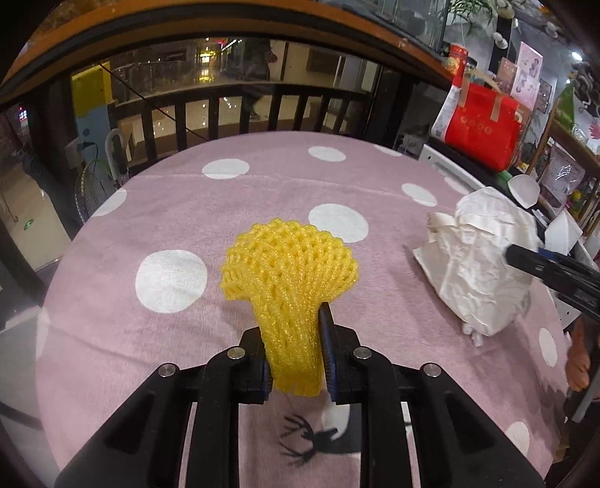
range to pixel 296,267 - 109 millimetres
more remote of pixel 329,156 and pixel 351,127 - pixel 351,127
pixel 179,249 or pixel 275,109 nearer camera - pixel 179,249
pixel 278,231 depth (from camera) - 116 millimetres
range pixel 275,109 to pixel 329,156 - 716 millimetres
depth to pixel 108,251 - 178 millimetres
